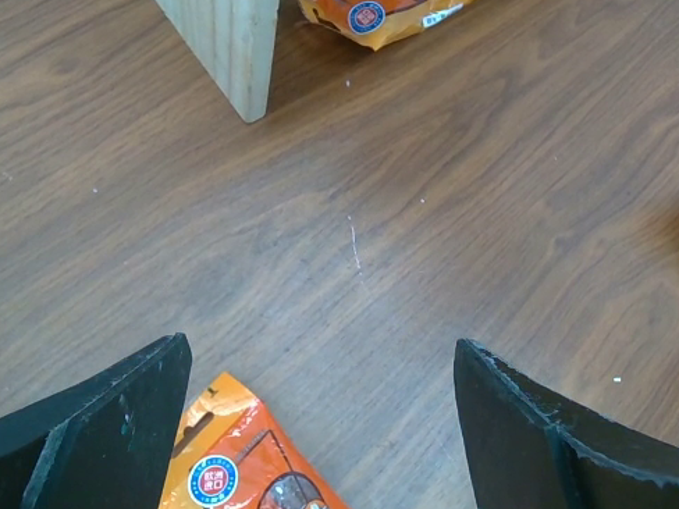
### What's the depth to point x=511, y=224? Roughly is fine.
About 37 centimetres.

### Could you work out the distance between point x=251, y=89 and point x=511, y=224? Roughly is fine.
~19 centimetres

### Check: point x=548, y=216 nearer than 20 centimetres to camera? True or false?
False.

